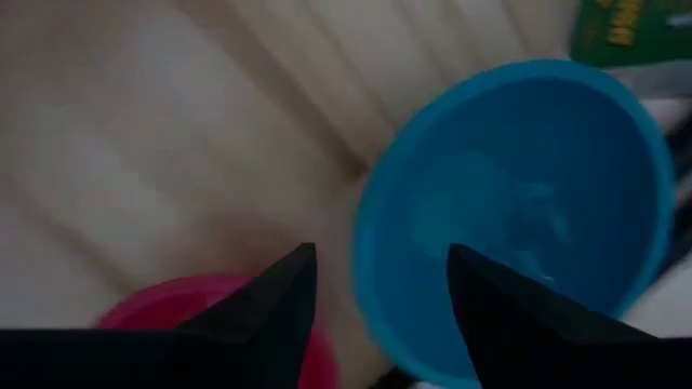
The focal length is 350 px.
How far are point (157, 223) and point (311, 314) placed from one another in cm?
12.8

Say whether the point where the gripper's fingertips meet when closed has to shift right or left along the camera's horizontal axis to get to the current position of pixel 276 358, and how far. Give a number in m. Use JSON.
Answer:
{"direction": "left", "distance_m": 0.024}

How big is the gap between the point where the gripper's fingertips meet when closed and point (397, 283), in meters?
0.072

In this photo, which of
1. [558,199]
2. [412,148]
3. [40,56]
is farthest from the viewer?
[558,199]

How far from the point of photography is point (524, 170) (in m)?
0.201

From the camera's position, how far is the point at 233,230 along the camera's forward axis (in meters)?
0.193

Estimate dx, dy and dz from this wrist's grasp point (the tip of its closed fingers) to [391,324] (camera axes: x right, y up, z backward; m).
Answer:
(0.009, -0.039, -0.047)

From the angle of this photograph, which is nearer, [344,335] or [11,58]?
[11,58]

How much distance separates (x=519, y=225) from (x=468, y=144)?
0.208ft

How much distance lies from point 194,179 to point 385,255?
0.106 m

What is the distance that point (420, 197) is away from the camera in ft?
0.654

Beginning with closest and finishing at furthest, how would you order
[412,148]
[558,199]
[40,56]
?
1. [412,148]
2. [40,56]
3. [558,199]

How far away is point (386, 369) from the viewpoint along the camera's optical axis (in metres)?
0.234

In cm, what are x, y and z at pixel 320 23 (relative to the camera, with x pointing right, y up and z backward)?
(-1.4, 8.7, -17.6)

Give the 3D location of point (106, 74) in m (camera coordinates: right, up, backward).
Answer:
(-0.115, 0.058, -0.165)

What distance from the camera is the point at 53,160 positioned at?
0.169 metres

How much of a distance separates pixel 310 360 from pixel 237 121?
0.129 meters

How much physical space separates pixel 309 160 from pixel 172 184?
0.238ft

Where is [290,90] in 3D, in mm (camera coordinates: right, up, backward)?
(-30, 55, -181)

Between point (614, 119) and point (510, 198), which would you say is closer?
point (614, 119)

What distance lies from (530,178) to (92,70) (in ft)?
0.770

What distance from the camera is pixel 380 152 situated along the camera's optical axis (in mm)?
198

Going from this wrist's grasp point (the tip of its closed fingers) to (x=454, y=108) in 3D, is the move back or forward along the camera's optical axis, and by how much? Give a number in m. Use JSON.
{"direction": "forward", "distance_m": 0.031}

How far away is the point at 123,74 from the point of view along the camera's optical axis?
6.53 inches

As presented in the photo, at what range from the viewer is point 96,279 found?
0.186 meters

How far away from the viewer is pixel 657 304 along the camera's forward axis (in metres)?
0.258

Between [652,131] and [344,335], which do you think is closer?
[652,131]
